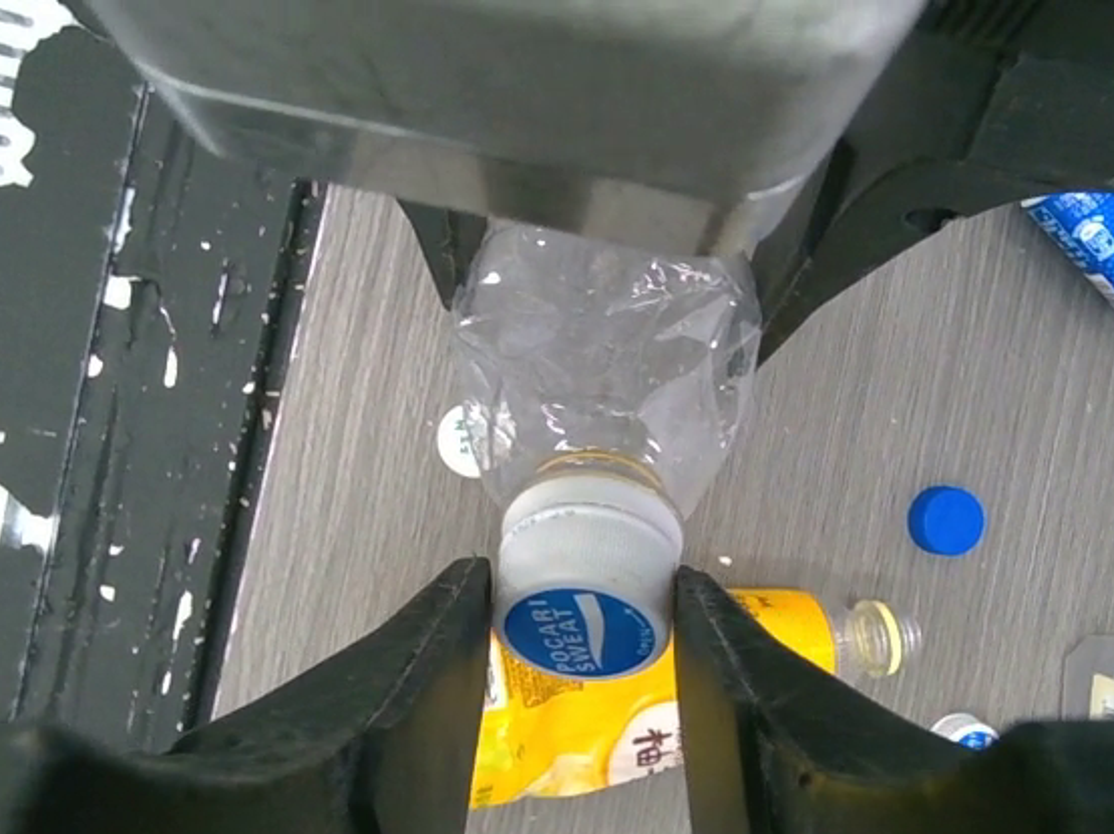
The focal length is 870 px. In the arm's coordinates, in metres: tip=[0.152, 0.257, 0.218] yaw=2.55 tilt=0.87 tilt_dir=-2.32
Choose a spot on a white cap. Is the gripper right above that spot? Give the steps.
White cap: pixel (592, 531)
Going straight down, the gripper lands at: (575, 583)
Gap right in the picture ~ 0.000 m
Gap up in the picture ~ 0.011 m
Picture right, in the arm's axes = (cos(yaw), sin(yaw)) = (cos(2.55), sin(2.55)) = (-0.830, 0.558)
Picture up, in the arm's axes = (-sin(yaw), cos(yaw)) = (-0.558, -0.830)
Move = gap right * picture right + gap up * picture up = 0.000 * (-0.830, 0.558) + 0.011 * (-0.558, -0.830) = (-0.006, -0.009) m
New position = tip + move = (0.152, 0.257) + (-0.006, -0.009) = (0.146, 0.248) m
Length of the move = sqrt((-0.006)**2 + (-0.009)**2) = 0.011 m
Lined up (within 0.02 m)? 0.011 < 0.02, so yes
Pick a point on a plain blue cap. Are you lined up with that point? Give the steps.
Plain blue cap: pixel (948, 517)
Going straight down, the gripper lands at: (575, 583)
Gap right in the picture ~ 0.192 m
Gap up in the picture ~ -0.001 m
Picture right, in the arm's axes = (cos(yaw), sin(yaw)) = (cos(2.55), sin(2.55)) = (-0.830, 0.558)
Picture up, in the arm's axes = (-sin(yaw), cos(yaw)) = (-0.558, -0.830)
Move = gap right * picture right + gap up * picture up = 0.192 * (-0.830, 0.558) + (-0.001) * (-0.558, -0.830) = (-0.159, 0.108) m
New position = tip + move = (0.152, 0.257) + (-0.159, 0.108) = (-0.007, 0.365) m
Length of the move = sqrt((-0.159)**2 + 0.108**2) = 0.192 m
Lined up (within 0.02 m)? 0.192 >= 0.02, so no
